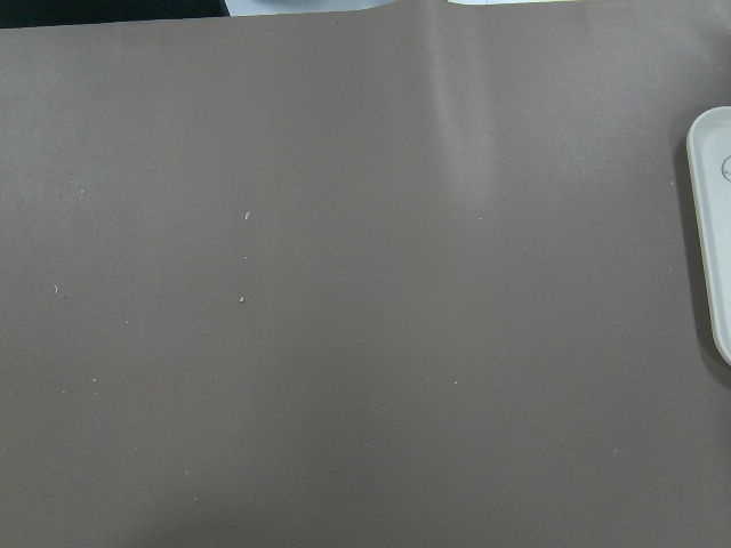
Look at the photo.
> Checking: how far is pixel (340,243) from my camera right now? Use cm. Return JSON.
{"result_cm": 42.7}
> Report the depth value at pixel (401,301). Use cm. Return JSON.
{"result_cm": 41.1}
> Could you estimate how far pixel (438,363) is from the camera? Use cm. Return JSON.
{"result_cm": 39.6}
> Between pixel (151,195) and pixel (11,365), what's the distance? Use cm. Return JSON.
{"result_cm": 17.2}
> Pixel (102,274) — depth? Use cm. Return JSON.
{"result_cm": 43.1}
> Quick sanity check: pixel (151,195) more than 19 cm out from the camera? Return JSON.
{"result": true}
